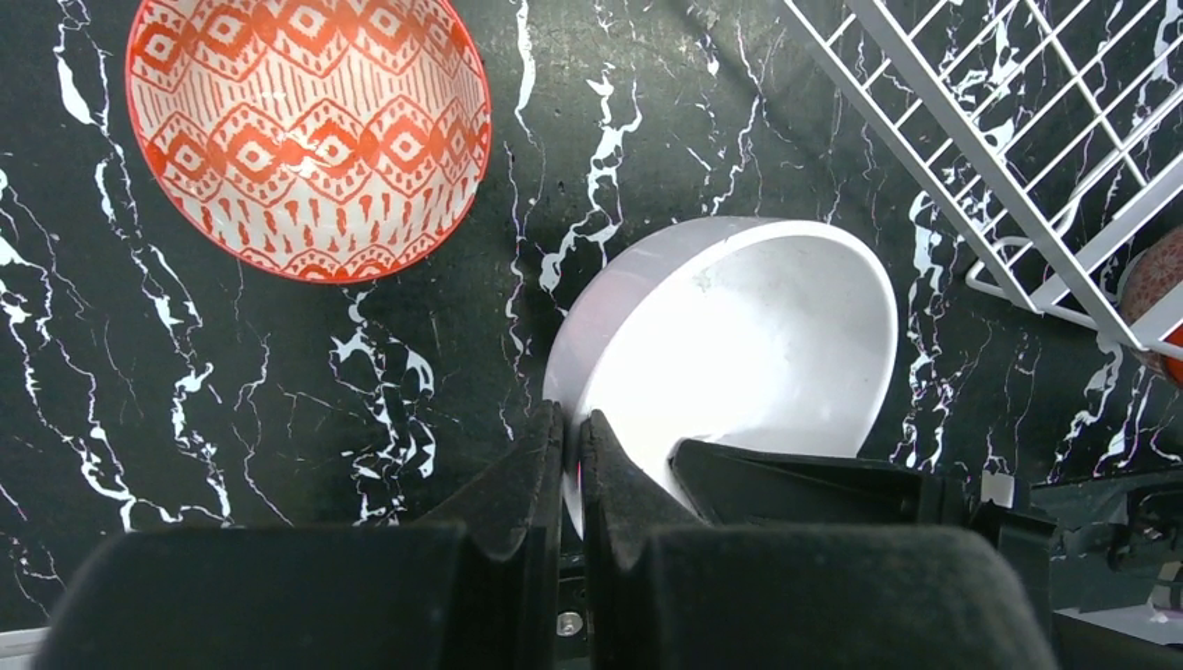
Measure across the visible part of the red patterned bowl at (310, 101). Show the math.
Real size: about 11.5 cm
Opposite edges: (138, 141), (490, 141)
Apparent size = 490 - 138 = 352 px
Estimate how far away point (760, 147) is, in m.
0.315
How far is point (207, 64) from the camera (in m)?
0.216
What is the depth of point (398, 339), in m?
0.320
